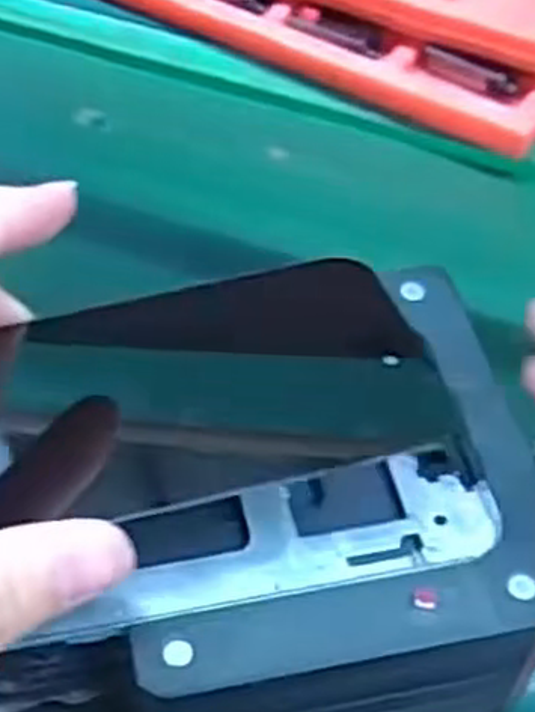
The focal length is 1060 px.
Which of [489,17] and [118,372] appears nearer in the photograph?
[118,372]

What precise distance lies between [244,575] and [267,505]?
0.064 feet

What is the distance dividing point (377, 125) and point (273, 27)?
0.126 meters

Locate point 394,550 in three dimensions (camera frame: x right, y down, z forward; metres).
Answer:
(0.029, 0.045, 0.240)

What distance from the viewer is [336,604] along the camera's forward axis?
22.7cm

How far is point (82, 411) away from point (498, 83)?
61.7cm

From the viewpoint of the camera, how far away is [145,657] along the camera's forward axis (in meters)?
0.215

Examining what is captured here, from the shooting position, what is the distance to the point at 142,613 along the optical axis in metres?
0.226

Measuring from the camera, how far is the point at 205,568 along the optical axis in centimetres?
23.5

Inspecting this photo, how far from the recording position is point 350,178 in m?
0.790

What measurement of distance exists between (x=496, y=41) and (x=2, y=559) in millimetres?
701

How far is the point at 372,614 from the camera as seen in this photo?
226 mm

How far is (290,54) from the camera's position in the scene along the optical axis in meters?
0.859

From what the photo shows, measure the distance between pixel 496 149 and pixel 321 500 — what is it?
0.603 metres

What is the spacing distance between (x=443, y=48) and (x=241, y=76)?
154 mm

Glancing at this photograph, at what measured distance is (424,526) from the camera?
0.804 feet

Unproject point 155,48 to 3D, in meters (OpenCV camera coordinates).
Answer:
(-0.089, -0.238, 0.867)

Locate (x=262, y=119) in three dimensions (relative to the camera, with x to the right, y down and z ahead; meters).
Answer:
(-0.004, -0.175, 0.828)

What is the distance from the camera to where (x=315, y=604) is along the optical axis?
0.226 meters

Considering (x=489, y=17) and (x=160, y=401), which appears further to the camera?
(x=489, y=17)
